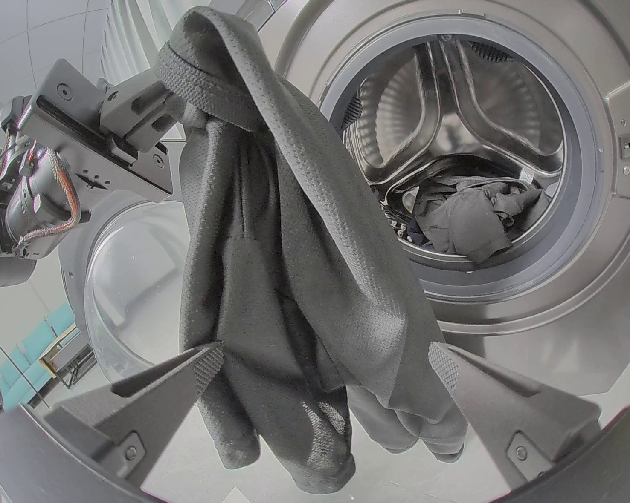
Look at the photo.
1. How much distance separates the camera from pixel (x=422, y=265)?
around 0.32 m
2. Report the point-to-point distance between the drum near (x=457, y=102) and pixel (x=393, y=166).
around 0.21 m
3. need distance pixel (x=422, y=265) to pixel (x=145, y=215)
around 0.41 m
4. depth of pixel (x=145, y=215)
around 0.25 m
